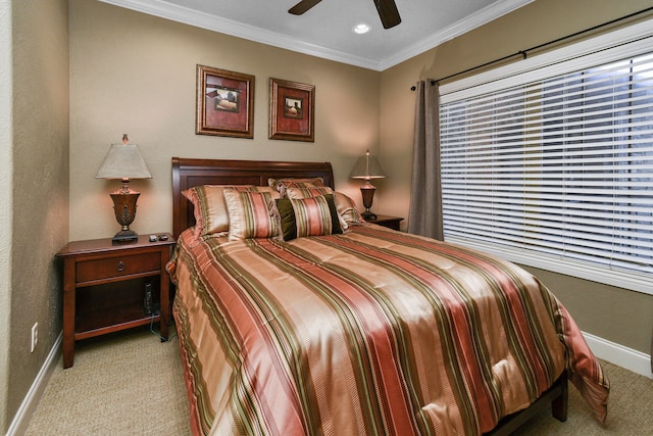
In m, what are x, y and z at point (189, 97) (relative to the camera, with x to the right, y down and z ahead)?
(-1.25, -1.09, 2.90)

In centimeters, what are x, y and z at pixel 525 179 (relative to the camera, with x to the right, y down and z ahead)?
(166, -32, 266)

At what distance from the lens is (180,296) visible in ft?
6.58

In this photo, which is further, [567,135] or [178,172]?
[178,172]

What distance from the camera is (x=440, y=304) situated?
4.24 ft

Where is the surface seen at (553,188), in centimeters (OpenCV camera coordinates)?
(176, -23, 248)

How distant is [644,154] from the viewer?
2031mm

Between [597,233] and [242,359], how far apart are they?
8.35ft

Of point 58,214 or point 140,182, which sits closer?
point 58,214

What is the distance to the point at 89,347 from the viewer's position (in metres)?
2.33

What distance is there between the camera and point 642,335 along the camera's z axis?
2.08 meters

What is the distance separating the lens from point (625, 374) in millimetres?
2070

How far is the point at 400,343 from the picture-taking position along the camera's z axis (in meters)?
1.15

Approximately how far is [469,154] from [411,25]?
4.50 feet

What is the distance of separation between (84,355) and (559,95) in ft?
12.9

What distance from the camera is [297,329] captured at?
1019 mm

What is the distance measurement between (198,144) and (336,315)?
247 cm

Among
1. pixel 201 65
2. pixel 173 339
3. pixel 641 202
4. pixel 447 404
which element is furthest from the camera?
pixel 201 65

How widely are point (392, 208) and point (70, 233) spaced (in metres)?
3.22

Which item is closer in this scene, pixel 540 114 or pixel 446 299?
pixel 446 299

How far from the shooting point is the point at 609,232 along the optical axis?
219 centimetres

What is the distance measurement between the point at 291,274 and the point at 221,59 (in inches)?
98.2

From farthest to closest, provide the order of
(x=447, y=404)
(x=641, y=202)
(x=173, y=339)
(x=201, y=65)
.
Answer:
(x=201, y=65) > (x=173, y=339) > (x=641, y=202) > (x=447, y=404)
